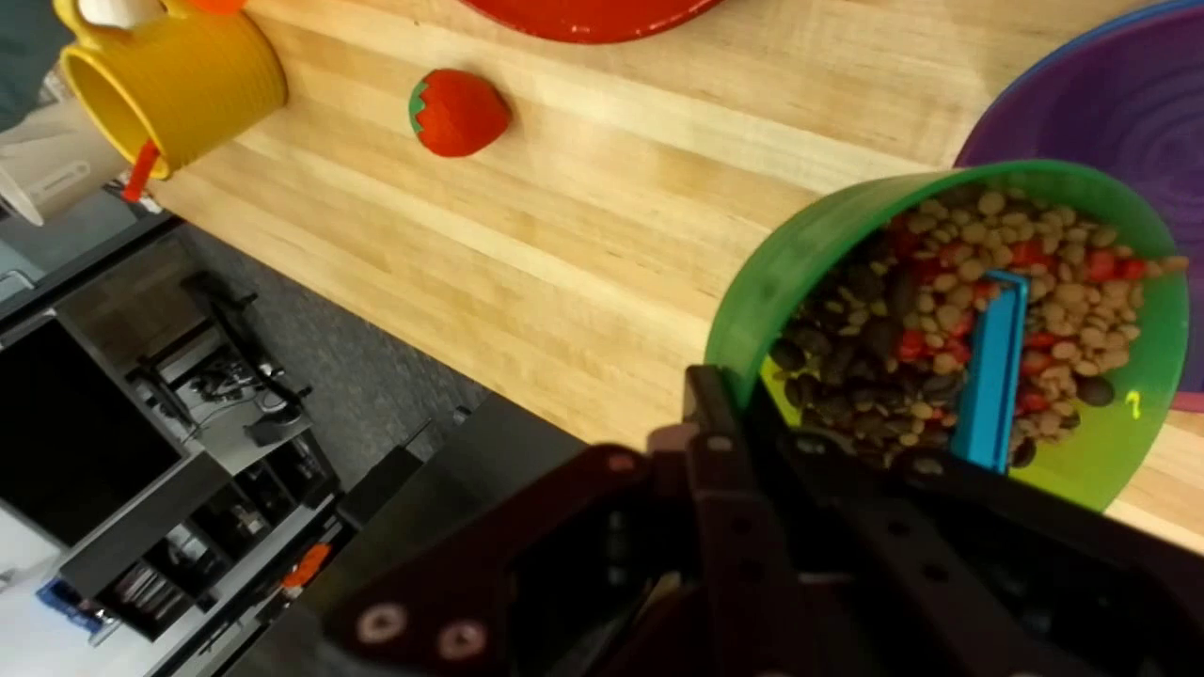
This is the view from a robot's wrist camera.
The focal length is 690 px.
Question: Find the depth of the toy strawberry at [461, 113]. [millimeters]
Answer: 350 millimeters, roughly.

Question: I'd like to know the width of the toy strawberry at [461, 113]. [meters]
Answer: Maybe 0.049 meters.

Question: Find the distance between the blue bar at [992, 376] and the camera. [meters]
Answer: 0.170 meters, roughly.

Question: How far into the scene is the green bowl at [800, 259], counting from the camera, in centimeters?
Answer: About 15.2 centimeters.

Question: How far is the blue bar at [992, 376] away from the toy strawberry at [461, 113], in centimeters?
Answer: Roughly 27.6 centimeters.

